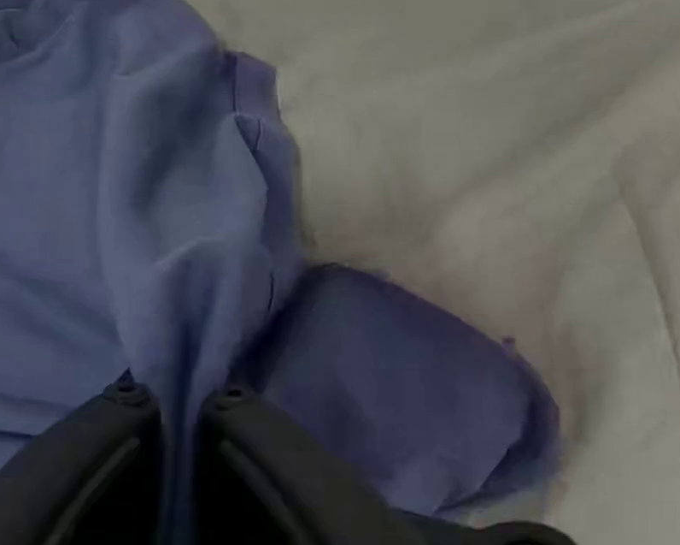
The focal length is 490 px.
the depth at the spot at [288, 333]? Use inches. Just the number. 6.0
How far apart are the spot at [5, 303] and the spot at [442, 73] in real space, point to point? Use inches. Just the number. 8.5
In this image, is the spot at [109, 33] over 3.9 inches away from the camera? yes
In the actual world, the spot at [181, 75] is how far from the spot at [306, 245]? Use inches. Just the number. 3.4
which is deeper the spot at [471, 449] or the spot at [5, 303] spot at [5, 303]
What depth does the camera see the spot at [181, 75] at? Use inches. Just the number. 7.1
